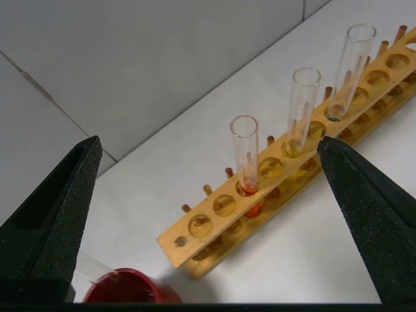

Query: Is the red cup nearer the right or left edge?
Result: left
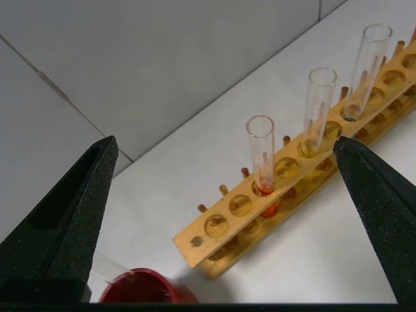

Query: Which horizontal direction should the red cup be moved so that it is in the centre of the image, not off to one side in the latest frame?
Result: right
